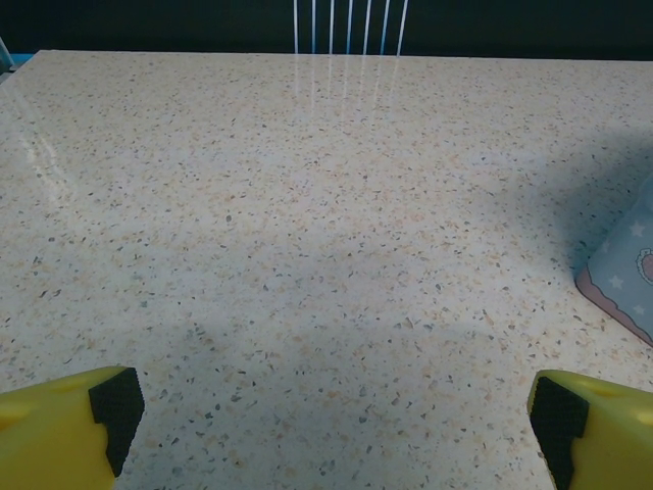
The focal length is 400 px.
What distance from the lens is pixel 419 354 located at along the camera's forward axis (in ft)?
0.598

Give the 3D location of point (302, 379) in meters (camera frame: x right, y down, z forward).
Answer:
(-0.010, 0.059, 0.173)

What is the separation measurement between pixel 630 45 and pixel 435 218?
1.279ft

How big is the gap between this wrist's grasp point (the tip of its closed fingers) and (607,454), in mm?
54

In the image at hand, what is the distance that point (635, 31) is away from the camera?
0.426 meters

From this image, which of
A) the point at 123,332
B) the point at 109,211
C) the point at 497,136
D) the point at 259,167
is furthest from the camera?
the point at 497,136

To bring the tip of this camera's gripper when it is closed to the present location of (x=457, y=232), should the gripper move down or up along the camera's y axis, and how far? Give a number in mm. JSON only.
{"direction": "up", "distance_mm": 42}

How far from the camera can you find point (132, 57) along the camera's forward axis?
39.3 centimetres

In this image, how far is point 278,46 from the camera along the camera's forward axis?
42.3 centimetres

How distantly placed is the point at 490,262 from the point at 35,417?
0.210m

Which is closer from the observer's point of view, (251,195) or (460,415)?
(460,415)

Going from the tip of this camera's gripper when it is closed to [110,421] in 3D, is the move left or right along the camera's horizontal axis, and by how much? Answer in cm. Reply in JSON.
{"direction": "left", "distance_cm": 4.7}

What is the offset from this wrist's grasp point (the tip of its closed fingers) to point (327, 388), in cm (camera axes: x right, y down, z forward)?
(-0.1, 2.8, 7.7)

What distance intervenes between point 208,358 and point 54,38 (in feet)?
1.380

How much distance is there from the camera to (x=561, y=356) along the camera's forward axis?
18.3cm

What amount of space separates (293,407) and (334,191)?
14.1 cm

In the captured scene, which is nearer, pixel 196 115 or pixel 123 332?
pixel 123 332

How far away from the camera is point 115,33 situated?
1.338ft

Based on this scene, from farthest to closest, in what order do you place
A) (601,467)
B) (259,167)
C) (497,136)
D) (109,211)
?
(497,136) → (259,167) → (109,211) → (601,467)

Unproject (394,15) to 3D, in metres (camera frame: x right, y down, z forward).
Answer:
(0.070, -0.235, 0.404)

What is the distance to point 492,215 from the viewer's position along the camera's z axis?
24.8cm

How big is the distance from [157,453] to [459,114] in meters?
0.317

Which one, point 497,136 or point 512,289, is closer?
point 512,289

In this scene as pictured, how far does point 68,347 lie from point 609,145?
0.383 m

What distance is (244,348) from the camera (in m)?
0.182

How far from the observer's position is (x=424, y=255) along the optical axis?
8.80 inches

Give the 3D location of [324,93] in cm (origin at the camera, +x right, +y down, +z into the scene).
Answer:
(-0.1, -13.4, 35.1)
